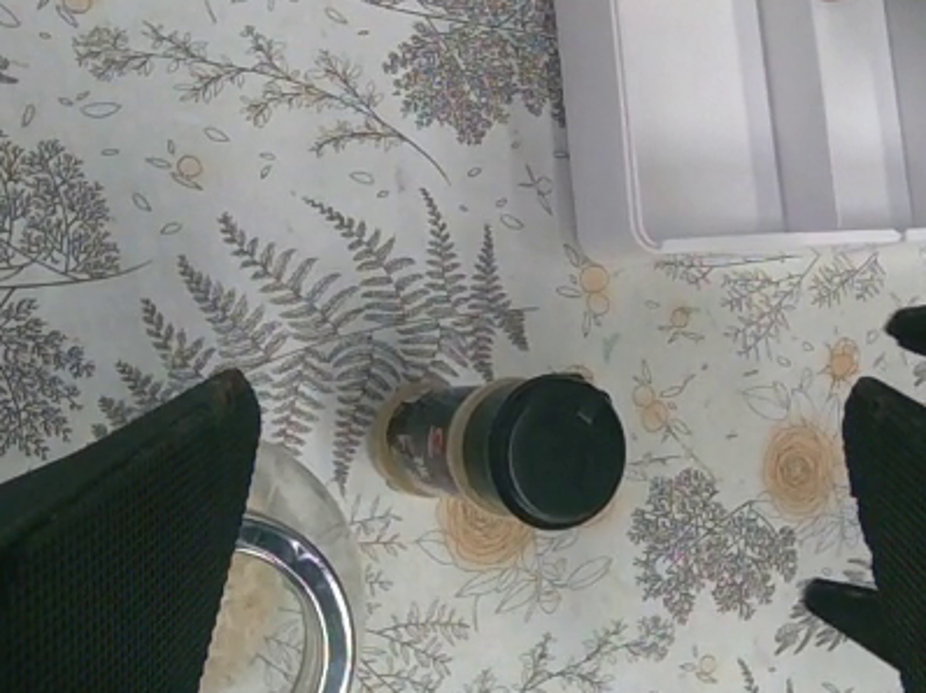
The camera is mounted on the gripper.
farther from camera (the white tray seen at (757, 101) vs the jar seen at (510, 445)): the white tray
width of the jar seen at (510, 445) in scene: 3 cm
